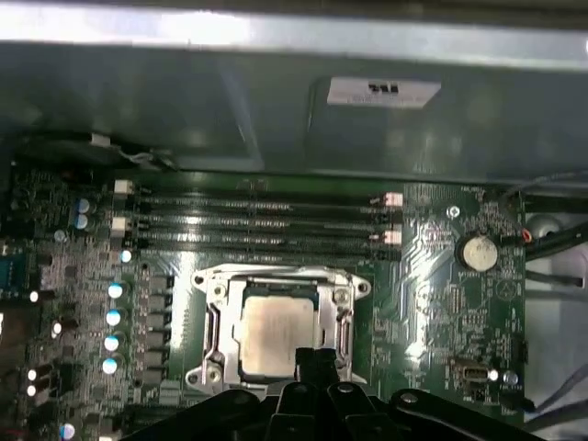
[INFO] camera depth of pixel [233, 238] (m): 0.210
[INFO] the chip near [277, 337] camera distance (m): 0.200
[INFO] farther from camera (pixel [329, 140] vs pixel [506, 398]): pixel [506, 398]
[INFO] camera-to-pixel [135, 156] distance (m): 0.191
